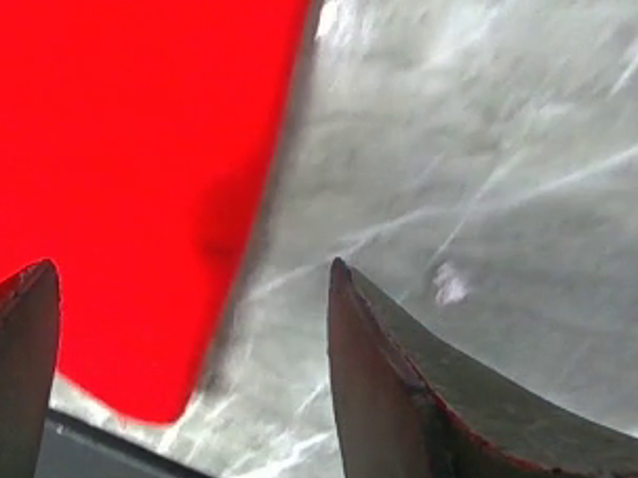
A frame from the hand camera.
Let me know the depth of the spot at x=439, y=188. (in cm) 16.0 centimeters.
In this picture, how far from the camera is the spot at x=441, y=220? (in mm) 163 millimeters.
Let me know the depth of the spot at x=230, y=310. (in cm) 18.7 centimeters.
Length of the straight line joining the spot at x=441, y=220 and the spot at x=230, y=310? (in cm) 5.3 centimeters.
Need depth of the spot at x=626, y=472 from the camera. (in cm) 4.5 centimeters.
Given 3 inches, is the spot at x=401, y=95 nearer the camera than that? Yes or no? No.
